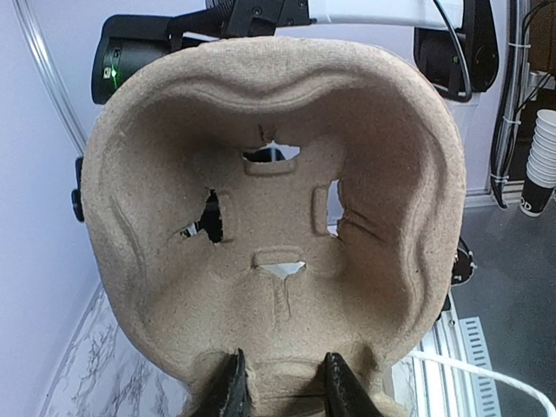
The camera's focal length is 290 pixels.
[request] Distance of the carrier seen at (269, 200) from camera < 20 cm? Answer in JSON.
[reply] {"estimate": true}
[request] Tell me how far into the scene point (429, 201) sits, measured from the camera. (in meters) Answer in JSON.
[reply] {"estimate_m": 0.070}
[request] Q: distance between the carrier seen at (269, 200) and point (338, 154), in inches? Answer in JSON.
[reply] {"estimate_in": 1.2}
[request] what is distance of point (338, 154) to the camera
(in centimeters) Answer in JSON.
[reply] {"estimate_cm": 10.0}
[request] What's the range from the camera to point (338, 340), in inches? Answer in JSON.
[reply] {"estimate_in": 3.7}
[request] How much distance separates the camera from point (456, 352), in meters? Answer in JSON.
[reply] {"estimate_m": 0.367}
